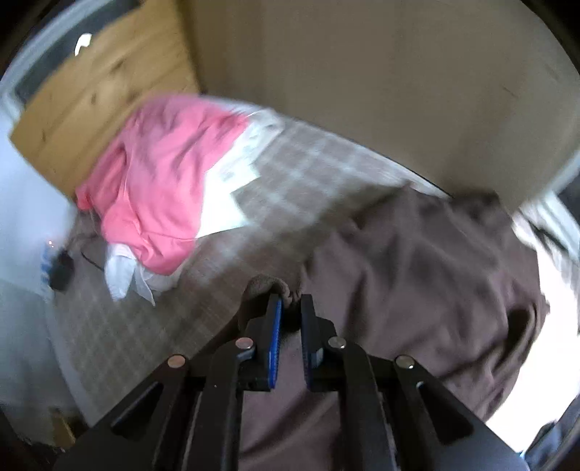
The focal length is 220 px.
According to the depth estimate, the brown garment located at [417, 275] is 14 centimeters from the camera.
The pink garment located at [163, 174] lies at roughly 18 centimeters from the camera.
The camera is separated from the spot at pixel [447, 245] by 15 centimeters.
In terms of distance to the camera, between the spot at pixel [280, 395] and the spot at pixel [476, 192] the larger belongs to the spot at pixel [476, 192].
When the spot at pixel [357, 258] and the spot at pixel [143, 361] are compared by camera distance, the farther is the spot at pixel [143, 361].
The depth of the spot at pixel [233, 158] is 22 centimeters.
